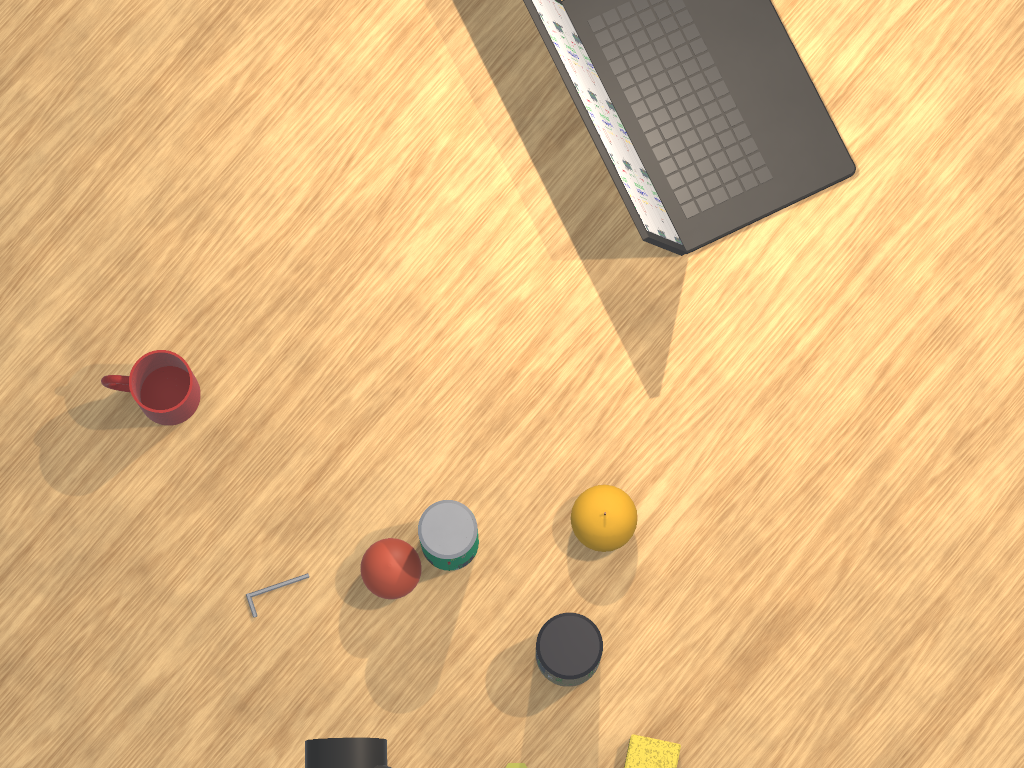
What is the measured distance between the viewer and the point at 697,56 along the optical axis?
373.6 centimetres

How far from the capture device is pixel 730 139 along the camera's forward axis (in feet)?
12.197

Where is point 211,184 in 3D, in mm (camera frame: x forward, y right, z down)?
(3723, -349, -232)

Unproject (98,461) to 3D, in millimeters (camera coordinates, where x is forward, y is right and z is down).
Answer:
(3668, -474, 89)

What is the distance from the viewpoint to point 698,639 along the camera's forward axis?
3.631 m

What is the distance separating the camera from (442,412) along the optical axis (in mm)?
3677

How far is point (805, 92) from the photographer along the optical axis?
3728 mm

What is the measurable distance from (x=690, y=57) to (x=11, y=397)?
88.0 cm

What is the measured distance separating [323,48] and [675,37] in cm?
41.2

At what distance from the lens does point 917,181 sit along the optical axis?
372.2 cm

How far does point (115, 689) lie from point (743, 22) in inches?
41.70

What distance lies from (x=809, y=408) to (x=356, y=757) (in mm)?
778

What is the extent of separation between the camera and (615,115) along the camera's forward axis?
369.8 centimetres

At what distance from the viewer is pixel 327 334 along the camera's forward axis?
369.2 centimetres
